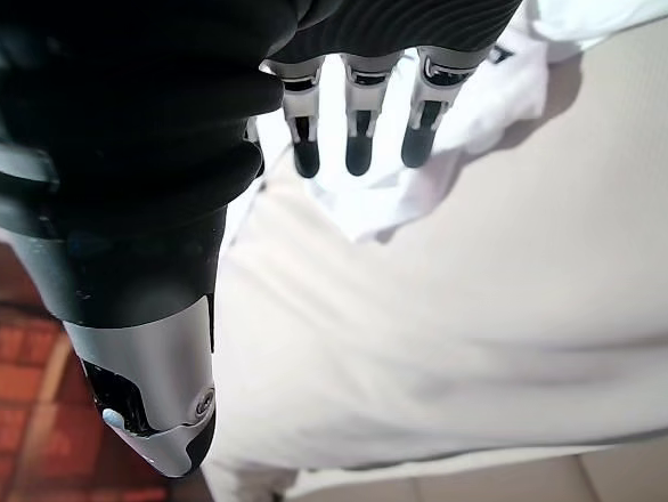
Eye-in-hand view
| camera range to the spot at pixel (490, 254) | 290 millimetres |
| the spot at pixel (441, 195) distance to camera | 315 millimetres |
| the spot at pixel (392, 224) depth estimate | 352 millimetres |
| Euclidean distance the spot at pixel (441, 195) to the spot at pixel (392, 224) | 55 millimetres |
